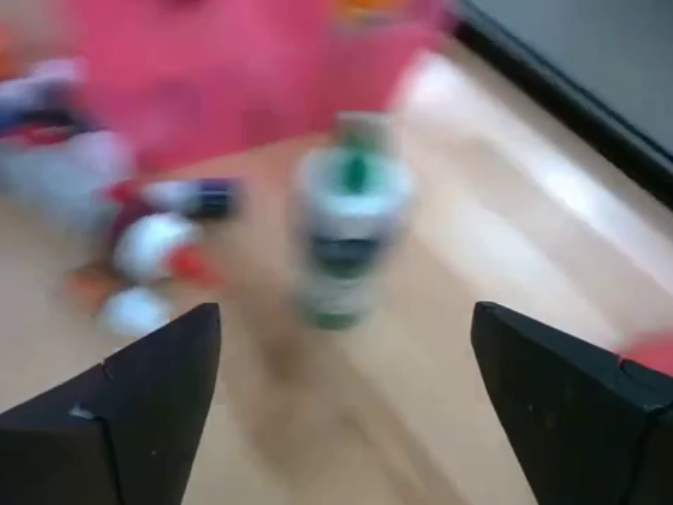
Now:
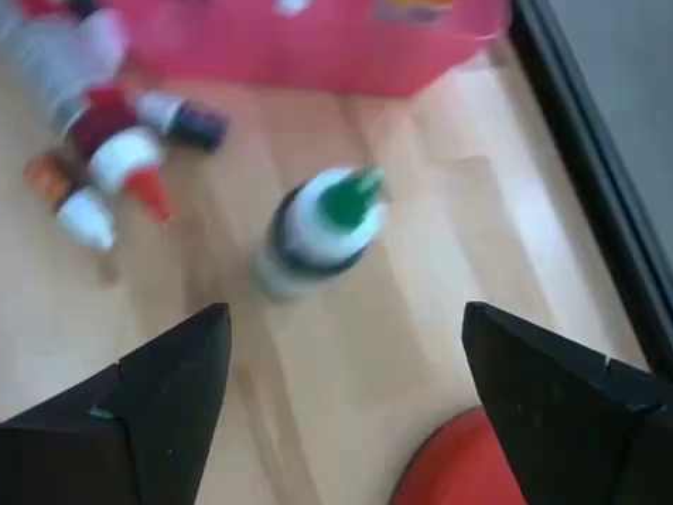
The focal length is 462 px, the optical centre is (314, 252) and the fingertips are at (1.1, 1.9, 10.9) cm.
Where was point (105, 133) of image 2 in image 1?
[123, 227]
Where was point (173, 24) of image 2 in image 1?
[160, 111]
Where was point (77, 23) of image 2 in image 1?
[61, 146]
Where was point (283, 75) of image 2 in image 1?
[273, 127]
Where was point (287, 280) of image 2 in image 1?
[340, 291]
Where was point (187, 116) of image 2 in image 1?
[201, 190]
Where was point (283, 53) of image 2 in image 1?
[264, 103]
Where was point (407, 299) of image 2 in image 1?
[476, 282]
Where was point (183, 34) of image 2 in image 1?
[172, 121]
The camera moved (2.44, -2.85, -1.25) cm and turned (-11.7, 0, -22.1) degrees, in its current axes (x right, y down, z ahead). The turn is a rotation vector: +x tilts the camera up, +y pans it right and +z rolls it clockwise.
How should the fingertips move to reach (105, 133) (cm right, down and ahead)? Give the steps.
Match in image 1: (123, 227)
Lens distortion: small
With the camera's turn undone = (123, 227) rotated by (11.7, 0, 22.1) degrees = (157, 57)
Shift in y = 57 − 133 = -76 px
Pixels from centre = 57 − 252 = -195 px
Depth = (focal length × move down − pixels from centre × move ahead) / shift = (462 × (-2.85) − (-195) × (-1.25)) / (-76) = (-1316.7 − 243.75) / (-76) = -1560.45 / (-76) = 20.5 cm
Right of the camera = (x − centre x) × depth / focal length = (105 − 314) × 20.5 / 462 = -9.3 cm
Down from the camera = (y − centre y) × depth / focal length = (133 − 252) × 20.5 / 462 = -5.3 cm
Offset = (right, down, depth) − fingertips = (-9.3, -5.3, 20.5) − (1.1, 1.9, 10.9) = (-10.4, -7.2, 9.6) cm
If I closed now, would that point be between the fingertips? no
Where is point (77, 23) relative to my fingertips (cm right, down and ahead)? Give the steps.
Match in image 1: (61, 146)
Lens distortion: small
With the camera's turn undone = (61, 146) rotated by (11.7, 0, 22.1) degrees = (120, -57)
Shift in y = -57 − 23 = -80 px
Pixels from centre = -57 − 252 = -309 px
Depth = (focal length × move down − pixels from centre × move ahead) / shift = (462 × (-2.85) − (-309) × (-1.25)) / (-80) = (-1316.7 − 386.25) / (-80) = -1702.95 / (-80) = 21.3 cm
Right of the camera ≈ -11.0 cm
Down from the camera ≈ -10.7 cm
Offset = (right, down, depth) − fingertips = (-11.0, -10.7, 21.3) − (1.1, 1.9, 10.9) = (-12.1, -12.6, 10.4) cm
If I closed now, would that point be between the fingertips? no
